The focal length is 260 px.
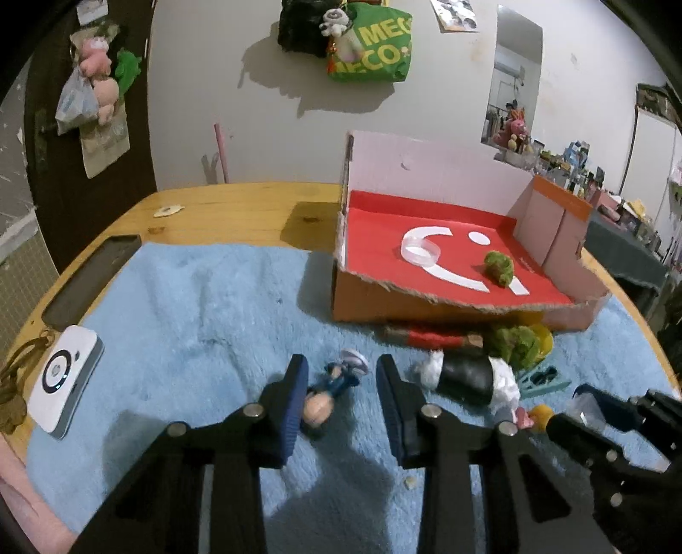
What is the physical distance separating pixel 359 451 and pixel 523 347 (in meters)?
0.132

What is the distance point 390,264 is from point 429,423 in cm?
18.4

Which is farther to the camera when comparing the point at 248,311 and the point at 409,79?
the point at 409,79

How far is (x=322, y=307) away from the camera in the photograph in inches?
7.74

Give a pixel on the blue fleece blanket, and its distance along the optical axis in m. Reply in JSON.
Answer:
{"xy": [192, 307], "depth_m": 0.182}

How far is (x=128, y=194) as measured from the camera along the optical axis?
91.4 cm

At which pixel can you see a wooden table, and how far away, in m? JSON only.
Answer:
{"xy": [239, 209], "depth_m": 0.342}

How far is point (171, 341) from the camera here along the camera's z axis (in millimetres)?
156

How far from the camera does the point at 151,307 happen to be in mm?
178

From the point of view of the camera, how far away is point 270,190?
0.406 metres

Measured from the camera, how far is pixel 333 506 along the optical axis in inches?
3.79

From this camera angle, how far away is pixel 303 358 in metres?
0.117

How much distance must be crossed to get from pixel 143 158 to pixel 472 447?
1.618 m

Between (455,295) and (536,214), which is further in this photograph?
(536,214)

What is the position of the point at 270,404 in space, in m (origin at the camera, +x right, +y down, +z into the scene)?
(-0.026, 0.039, 0.085)

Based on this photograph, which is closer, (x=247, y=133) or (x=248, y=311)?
(x=248, y=311)

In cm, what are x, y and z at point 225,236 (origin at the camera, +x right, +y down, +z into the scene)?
(-13.9, -7.2, 28.1)

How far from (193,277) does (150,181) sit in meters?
1.415

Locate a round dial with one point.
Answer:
[61, 376]

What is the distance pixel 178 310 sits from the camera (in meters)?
0.179
